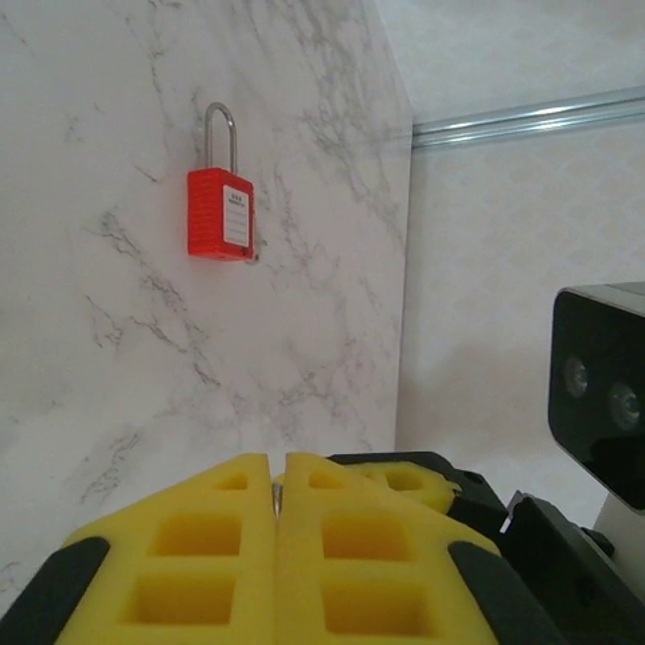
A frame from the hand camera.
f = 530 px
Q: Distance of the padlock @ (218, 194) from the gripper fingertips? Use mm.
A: 207 mm.
